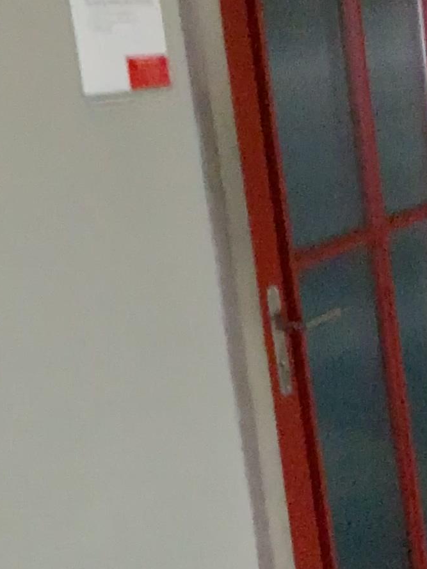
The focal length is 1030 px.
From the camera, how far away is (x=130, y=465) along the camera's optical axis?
5.48ft

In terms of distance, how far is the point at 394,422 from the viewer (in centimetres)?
267

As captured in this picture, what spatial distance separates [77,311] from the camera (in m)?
1.57

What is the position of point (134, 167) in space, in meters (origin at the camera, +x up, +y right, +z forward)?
(0.19, -0.13, 1.67)

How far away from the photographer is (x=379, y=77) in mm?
2448

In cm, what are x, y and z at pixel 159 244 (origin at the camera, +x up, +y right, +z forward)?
(7, -9, 172)

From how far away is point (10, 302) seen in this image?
4.82ft

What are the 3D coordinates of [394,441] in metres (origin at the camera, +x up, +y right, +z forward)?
(-0.40, 0.47, 2.68)

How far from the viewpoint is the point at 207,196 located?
71.0 inches

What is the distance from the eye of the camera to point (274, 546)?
1926 millimetres

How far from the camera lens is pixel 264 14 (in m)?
2.01

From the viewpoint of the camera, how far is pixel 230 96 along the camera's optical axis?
1875 millimetres
